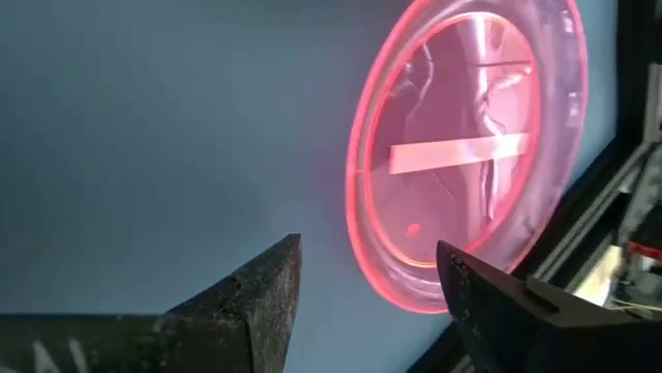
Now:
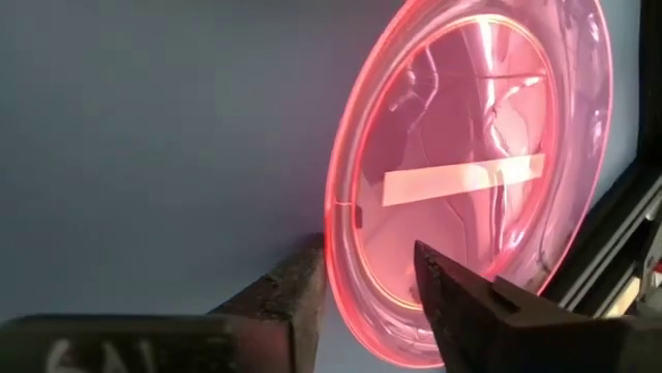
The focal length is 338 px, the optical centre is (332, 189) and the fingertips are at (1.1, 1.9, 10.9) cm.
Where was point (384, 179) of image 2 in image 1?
[391, 152]
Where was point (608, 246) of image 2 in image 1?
[588, 212]
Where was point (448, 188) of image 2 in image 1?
[447, 160]
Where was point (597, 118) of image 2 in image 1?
[573, 100]
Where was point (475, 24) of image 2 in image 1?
[470, 18]
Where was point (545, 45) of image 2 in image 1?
[528, 37]
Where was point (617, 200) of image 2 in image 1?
[597, 173]
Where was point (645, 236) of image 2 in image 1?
[623, 206]
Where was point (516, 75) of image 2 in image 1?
[507, 61]
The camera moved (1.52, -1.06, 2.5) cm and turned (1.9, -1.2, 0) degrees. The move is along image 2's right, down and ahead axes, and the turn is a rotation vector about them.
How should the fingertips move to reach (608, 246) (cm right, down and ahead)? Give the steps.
In image 1: (588, 212)
Lens distortion: small
Corrected for the turn = (588, 212) rotated by (-1.9, 1.2, 0) degrees = (600, 224)
Parallax in y = 224 - 246 = -22 px
Pixels from centre = 224 - 189 = 35 px
Depth = (focal length * move down - pixels from centre * move ahead) / parallax = (338 * (-1.06) - 35 * 2.5) / (-22) = (-358.28 - 87.5) / (-22) = -445.78 / (-22) = 20.3 cm
Right of the camera ≈ 16.9 cm
Down from the camera ≈ 3.4 cm
From the fingertips = (right, down, depth) - fingertips = (16.9, 3.4, 20.3) - (1.1, 1.9, 10.9) = (15.8, 1.5, 9.4) cm
Between the fingers? no
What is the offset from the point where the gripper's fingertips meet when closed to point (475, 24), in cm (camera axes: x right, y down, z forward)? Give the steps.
In image 1: (470, 18)
Lens distortion: small
Corrected for the turn = (470, 18) rotated by (-1.9, 1.2, 0) degrees = (476, 30)
Parallax in y = 30 - 24 = 6 px, too small to triangulate
Estimated depth ≈ 11.4 cm
Right of the camera = (x - centre x) * depth / focal length = (475 - 332) * 11.4 / 338 = 4.8 cm
Down from the camera = (y - centre y) * depth / focal length = (24 - 189) * 11.4 / 338 = -5.6 cm
From the fingertips = (right, down, depth) - fingertips = (4.8, -5.6, 11.4) - (1.1, 1.9, 10.9) = (3.7, -7.5, 0.5) cm
Between the fingers? no
